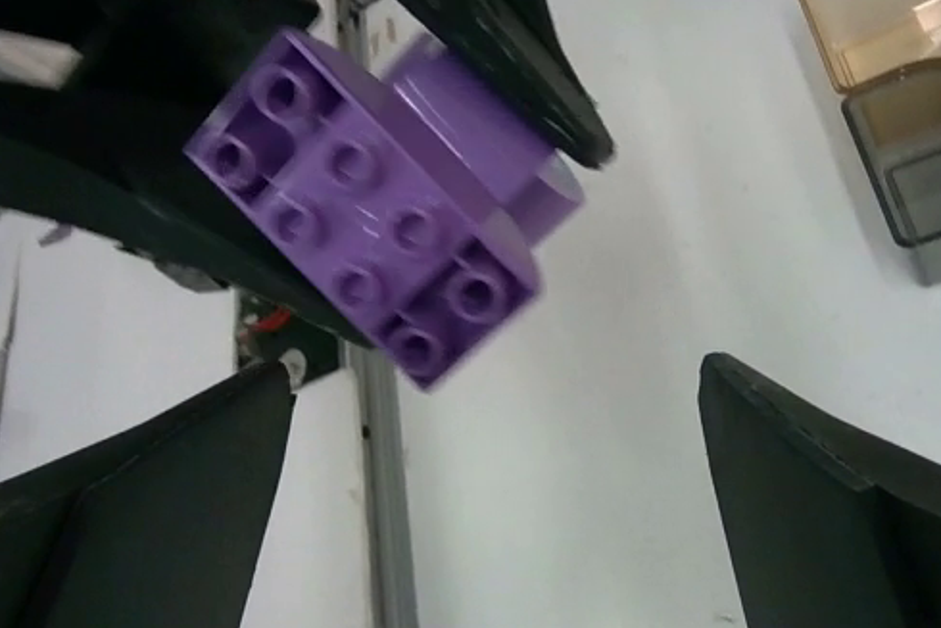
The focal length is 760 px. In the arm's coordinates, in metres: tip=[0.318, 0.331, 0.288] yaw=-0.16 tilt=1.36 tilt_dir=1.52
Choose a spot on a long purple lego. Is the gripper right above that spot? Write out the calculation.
Long purple lego: pixel (408, 208)
Spot straight below the gripper: (493, 374)
Offset right in the image ~ 0.001 m
Offset up in the image ~ 0.021 m
Image right, in the arm's axes = (cos(yaw), sin(yaw)) = (cos(-0.16), sin(-0.16)) = (0.987, -0.159)
Image up, in the arm's axes = (-sin(yaw), cos(yaw)) = (0.159, 0.987)
Move = offset right * image right + offset up * image up = 0.001 * (0.987, -0.159) + 0.021 * (0.159, 0.987) = (0.004, 0.021) m
Target = tip + move = (0.318, 0.331) + (0.004, 0.021) = (0.322, 0.352) m
Distance to move = sqrt(0.004**2 + 0.021**2) = 0.021 m
Lined up (within 0.02 m)? 0.021 >= 0.02, so no
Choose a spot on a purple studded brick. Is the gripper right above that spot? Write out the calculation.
Purple studded brick: pixel (527, 175)
Spot straight below the gripper: (493, 374)
Offset right in the image ~ 0.012 m
Offset up in the image ~ 0.037 m
Image right, in the arm's axes = (cos(yaw), sin(yaw)) = (cos(-0.16), sin(-0.16)) = (0.987, -0.159)
Image up, in the arm's axes = (-sin(yaw), cos(yaw)) = (0.159, 0.987)
Move = offset right * image right + offset up * image up = 0.012 * (0.987, -0.159) + 0.037 * (0.159, 0.987) = (0.018, 0.035) m
Target = tip + move = (0.318, 0.331) + (0.018, 0.035) = (0.336, 0.366) m
Distance to move = sqrt(0.018**2 + 0.035**2) = 0.039 m
Lined up (within 0.02 m)? 0.039 >= 0.02, so no
